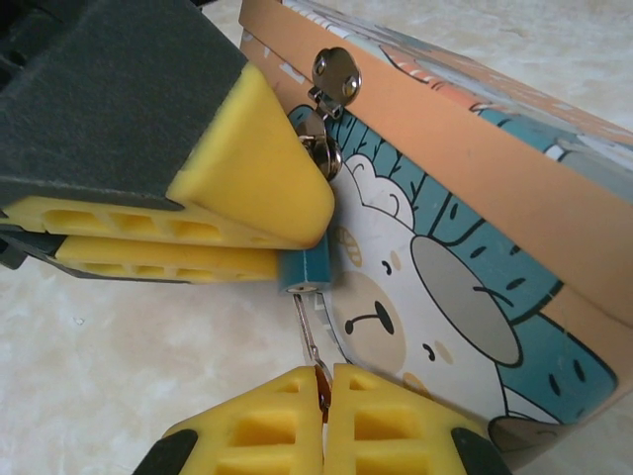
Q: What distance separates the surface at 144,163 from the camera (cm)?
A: The camera is 6.7 cm from the surface at 144,163.
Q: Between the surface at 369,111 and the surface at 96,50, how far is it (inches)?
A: ~2.2 in
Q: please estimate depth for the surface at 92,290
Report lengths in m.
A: That's 0.222 m.
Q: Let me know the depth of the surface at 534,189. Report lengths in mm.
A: Roughly 61 mm from the viewpoint.
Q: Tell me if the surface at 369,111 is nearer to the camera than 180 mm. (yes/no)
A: Yes.
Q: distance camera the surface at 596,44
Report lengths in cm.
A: 32.3 cm, roughly.
